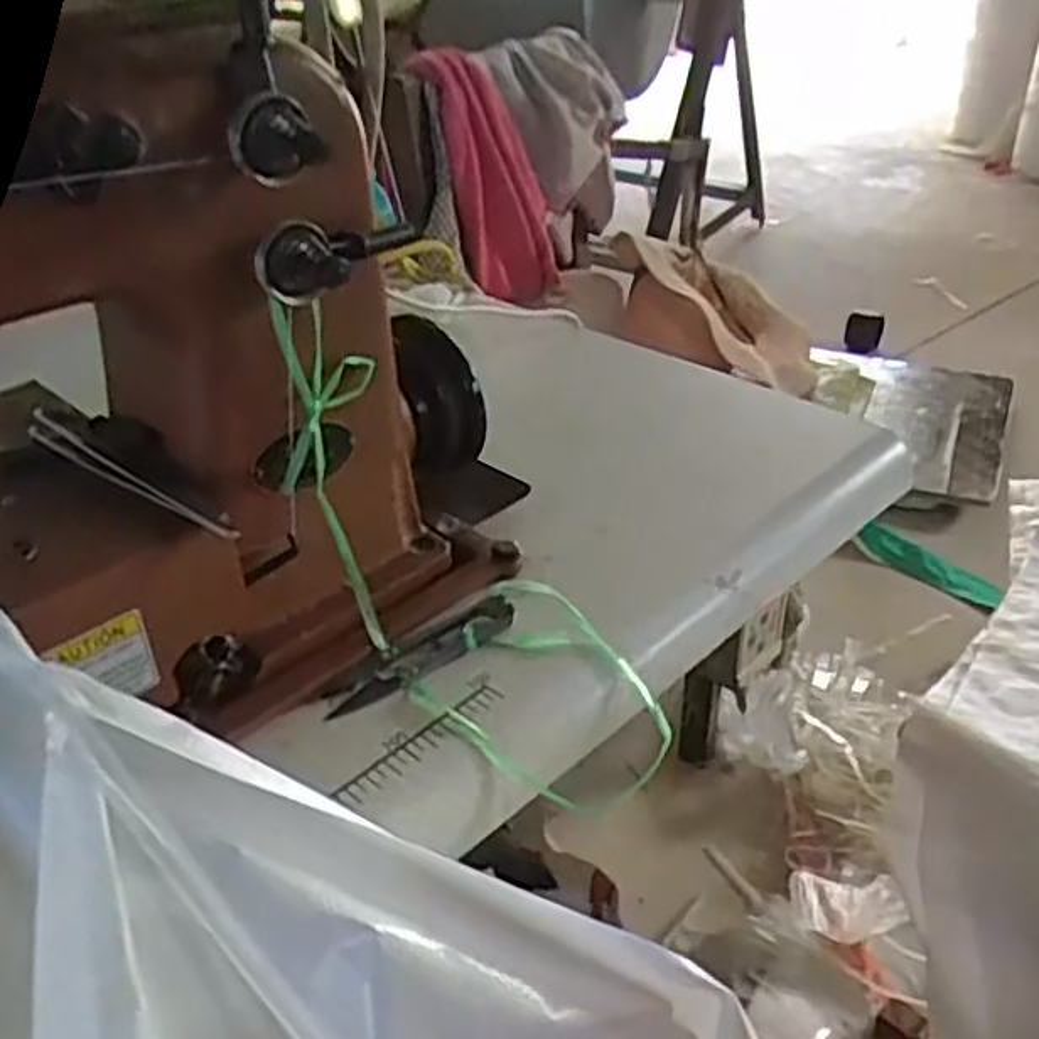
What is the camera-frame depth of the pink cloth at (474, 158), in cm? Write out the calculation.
Edge pixels: (444, 47), (529, 306)
True size across the line of sight: about 32.7 cm
Apparent size = sqrt((529 - 444)^2 + (306 - 47)^2) = 273 px
Focal length: about 990 px
Depth = focal length * true size / apparent size = 990 * 32.7 / 273 = 118.6 cm
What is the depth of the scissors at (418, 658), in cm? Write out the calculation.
Edge pixels: (325, 716), (513, 615)
True size across the line of sight: about 10.1 cm
Apparent size = sqrt((513 - 325)^2 + (716 - 615)^2) = 213 px
Depth = focal length * true size / apparent size = 990 * 10.1 / 213 = 46.9 cm
